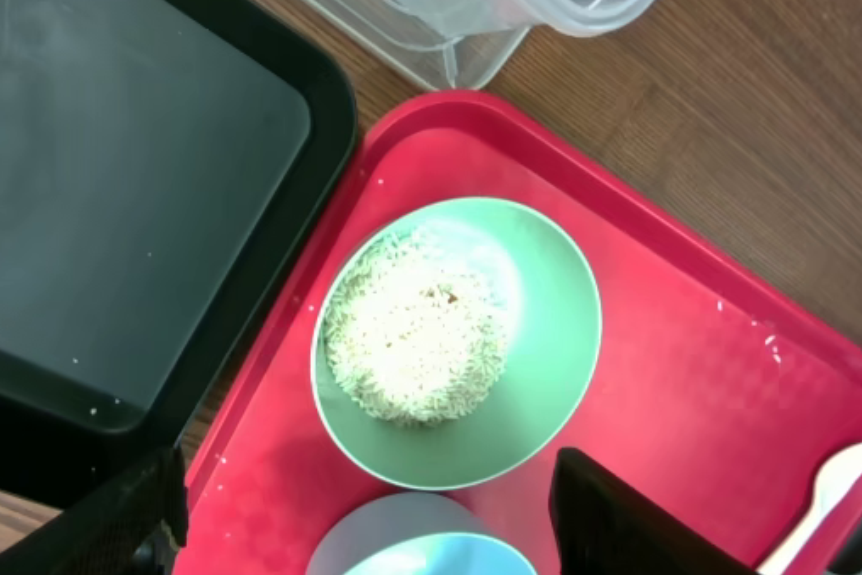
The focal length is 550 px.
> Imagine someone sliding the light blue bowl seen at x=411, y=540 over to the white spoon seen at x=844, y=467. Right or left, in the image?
right
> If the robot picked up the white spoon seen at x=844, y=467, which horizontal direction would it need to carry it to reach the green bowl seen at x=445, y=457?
left
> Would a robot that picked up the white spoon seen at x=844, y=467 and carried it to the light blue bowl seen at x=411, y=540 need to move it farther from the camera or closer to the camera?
closer
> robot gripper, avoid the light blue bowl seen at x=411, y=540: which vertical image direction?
up
